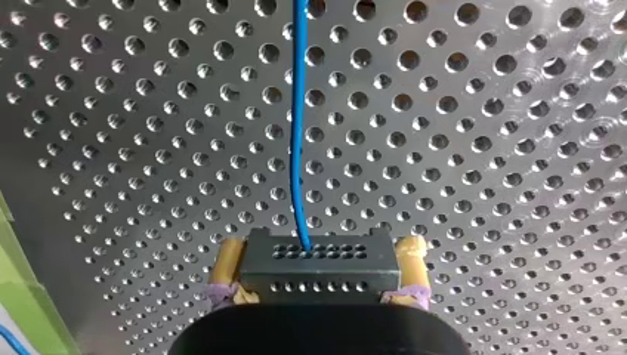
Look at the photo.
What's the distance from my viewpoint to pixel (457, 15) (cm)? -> That's 17.8 cm.
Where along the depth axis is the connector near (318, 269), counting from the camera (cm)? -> About 11.4 cm from the camera.
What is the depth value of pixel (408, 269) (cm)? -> It's about 12.2 cm away.
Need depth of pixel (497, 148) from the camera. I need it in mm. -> 214 mm or so.
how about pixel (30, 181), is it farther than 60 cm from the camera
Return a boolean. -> false
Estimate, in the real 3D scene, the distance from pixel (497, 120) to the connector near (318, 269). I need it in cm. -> 13.3 cm or so.
